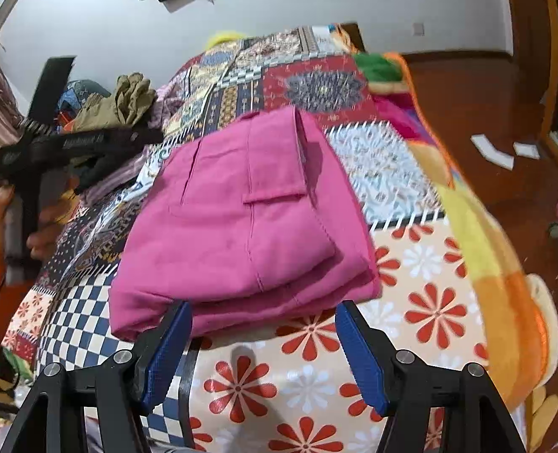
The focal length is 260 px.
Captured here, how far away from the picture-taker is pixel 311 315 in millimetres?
147

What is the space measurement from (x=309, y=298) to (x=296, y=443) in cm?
8.6

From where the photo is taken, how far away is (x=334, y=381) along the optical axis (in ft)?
0.376

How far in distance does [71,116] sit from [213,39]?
44.07 inches

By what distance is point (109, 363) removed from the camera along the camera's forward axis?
0.061 metres

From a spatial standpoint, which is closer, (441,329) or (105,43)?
(441,329)

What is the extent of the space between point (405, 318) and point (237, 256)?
0.337 ft

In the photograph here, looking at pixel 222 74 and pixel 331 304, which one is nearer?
pixel 331 304

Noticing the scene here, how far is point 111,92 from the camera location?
1451 millimetres

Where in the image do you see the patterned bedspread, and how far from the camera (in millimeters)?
(416, 299), 135 millimeters

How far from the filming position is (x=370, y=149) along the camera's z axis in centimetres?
25.2

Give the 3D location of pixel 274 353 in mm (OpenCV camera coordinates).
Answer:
(-2, 71, 133)

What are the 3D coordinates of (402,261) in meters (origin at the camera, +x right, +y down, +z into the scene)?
(0.081, 0.022, 0.157)

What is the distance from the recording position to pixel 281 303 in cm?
13.7

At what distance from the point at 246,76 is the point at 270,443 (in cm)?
49.9

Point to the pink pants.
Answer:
[244, 232]

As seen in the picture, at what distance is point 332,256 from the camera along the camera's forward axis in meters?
0.142

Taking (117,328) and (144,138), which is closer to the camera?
(117,328)

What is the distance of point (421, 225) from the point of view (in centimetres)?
17.2
